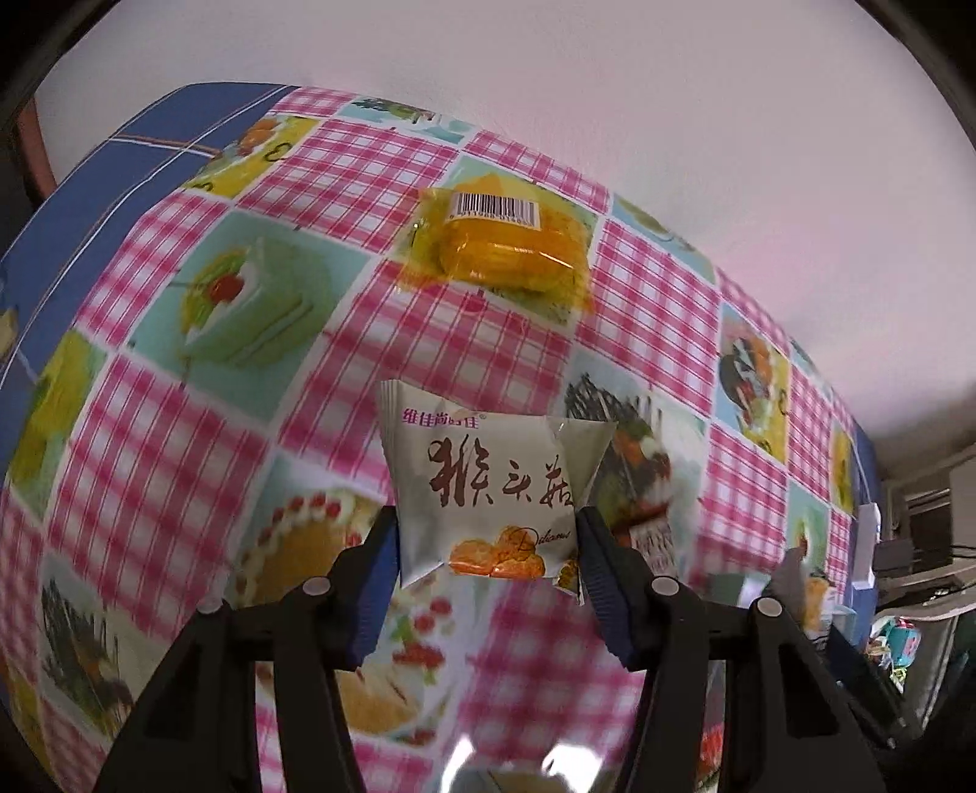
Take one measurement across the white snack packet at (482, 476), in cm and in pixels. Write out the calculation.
Physical span ~ 5.0 cm
Edge pixels: (464, 572), (495, 413)
Span in the image = sqrt((495 - 464)**2 + (572 - 413)**2) = 162 px
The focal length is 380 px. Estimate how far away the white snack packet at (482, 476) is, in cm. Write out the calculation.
Depth = focal length * physical span / span in the image = 380 * 5.0 / 162 = 11.7 cm
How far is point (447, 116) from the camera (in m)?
0.251
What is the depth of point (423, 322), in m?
0.198
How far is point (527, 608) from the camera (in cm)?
16.7
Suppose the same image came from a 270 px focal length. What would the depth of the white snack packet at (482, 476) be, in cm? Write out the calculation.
Depth = focal length * physical span / span in the image = 270 * 5.0 / 162 = 8.3 cm
